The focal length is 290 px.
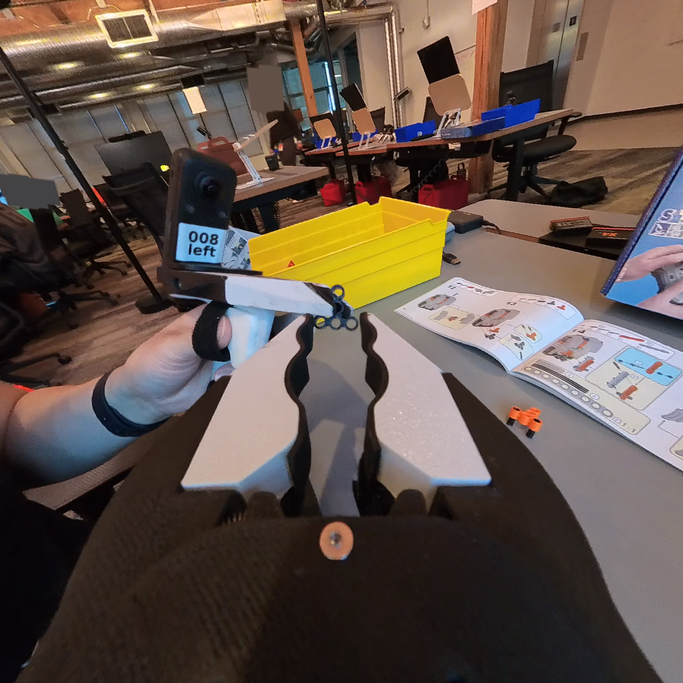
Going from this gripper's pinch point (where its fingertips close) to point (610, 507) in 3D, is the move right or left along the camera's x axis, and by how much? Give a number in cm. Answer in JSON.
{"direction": "right", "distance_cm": 17.6}

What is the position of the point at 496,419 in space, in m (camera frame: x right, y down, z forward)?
(0.042, 0.021, 0.078)

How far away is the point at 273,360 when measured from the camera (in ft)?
0.332

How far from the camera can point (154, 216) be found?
1732mm

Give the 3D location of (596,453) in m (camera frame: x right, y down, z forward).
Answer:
(0.189, 0.083, 0.213)

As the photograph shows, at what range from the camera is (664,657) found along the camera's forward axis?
135 millimetres

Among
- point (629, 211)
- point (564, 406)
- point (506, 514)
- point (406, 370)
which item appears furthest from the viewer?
point (629, 211)

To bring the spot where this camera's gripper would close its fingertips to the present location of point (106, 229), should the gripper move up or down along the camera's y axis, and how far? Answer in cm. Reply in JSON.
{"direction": "up", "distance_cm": 150.3}

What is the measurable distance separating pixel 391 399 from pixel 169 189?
0.772 ft

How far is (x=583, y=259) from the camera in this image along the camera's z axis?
0.424 metres

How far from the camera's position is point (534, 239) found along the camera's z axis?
0.520 meters

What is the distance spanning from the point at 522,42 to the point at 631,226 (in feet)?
21.641

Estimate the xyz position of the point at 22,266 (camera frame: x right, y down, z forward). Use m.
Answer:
(-2.564, -0.600, 2.306)

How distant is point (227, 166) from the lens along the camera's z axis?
219mm

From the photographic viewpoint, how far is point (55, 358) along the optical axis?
216.9cm

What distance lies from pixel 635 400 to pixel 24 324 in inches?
111.21

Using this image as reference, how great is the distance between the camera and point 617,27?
492.2cm

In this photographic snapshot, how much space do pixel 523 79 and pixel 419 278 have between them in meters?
3.273

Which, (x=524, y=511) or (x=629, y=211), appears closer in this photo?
(x=524, y=511)

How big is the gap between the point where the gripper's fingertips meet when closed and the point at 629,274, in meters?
0.334

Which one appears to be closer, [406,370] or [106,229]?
[406,370]

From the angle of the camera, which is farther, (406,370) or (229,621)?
(406,370)

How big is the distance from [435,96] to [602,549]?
2.906m

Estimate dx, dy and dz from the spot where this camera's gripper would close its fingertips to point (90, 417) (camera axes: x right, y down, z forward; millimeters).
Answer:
(-223, 81, 103)

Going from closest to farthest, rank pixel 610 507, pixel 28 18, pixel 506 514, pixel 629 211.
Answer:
1. pixel 506 514
2. pixel 610 507
3. pixel 629 211
4. pixel 28 18

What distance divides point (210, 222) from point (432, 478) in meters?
0.245

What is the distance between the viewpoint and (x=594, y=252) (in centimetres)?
44.5
